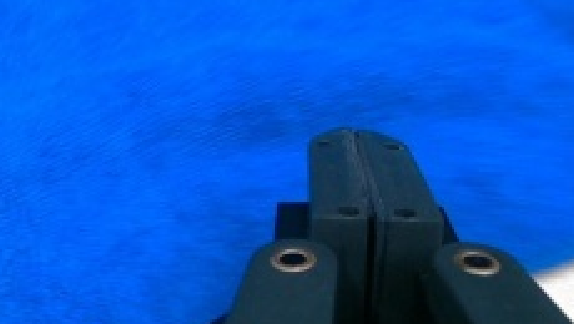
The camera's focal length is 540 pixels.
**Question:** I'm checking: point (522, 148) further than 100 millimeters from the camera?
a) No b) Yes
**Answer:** b)

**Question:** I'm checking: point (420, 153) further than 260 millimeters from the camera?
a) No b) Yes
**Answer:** a)

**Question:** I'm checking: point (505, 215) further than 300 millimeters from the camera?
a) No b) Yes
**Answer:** a)

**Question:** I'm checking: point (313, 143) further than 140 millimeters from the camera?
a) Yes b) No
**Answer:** b)

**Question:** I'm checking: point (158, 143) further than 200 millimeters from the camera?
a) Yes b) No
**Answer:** b)

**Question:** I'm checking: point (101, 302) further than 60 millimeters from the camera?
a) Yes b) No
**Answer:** a)

